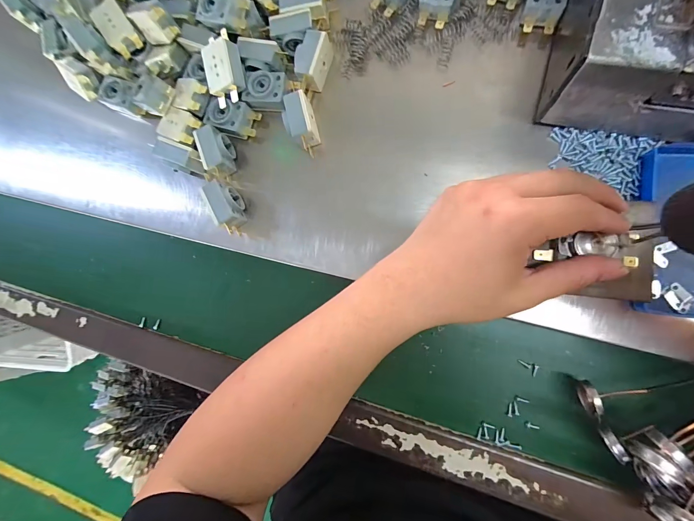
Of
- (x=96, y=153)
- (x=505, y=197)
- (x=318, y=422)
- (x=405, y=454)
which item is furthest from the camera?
(x=96, y=153)

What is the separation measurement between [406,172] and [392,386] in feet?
0.595

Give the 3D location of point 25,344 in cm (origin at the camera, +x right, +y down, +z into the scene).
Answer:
(-114.3, 29.9, 118.7)

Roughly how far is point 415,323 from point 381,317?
21mm

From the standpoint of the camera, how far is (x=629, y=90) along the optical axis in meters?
0.191

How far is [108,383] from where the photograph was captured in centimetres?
79.7

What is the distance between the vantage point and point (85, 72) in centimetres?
32.1

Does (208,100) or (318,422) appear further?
(208,100)

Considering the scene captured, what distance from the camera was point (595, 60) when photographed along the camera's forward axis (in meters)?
0.177

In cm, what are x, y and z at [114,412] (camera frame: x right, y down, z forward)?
(-53.7, 35.2, 77.1)

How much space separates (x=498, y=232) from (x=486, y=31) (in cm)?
19.3

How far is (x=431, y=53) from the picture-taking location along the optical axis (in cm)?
27.6

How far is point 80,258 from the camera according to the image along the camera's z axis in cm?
61.3

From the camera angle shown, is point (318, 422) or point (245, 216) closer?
point (318, 422)

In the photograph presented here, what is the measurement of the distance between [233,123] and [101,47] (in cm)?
13.2

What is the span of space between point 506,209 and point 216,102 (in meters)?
0.253

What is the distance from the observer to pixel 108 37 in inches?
11.45

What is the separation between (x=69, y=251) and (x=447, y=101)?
27.07 inches

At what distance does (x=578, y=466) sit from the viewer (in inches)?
9.93

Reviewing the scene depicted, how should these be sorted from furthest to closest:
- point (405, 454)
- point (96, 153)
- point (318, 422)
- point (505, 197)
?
1. point (96, 153)
2. point (405, 454)
3. point (318, 422)
4. point (505, 197)

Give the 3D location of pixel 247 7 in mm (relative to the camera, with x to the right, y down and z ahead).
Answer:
(-82, -209, 275)

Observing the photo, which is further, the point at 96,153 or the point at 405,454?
the point at 96,153

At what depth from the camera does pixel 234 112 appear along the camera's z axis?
288 mm
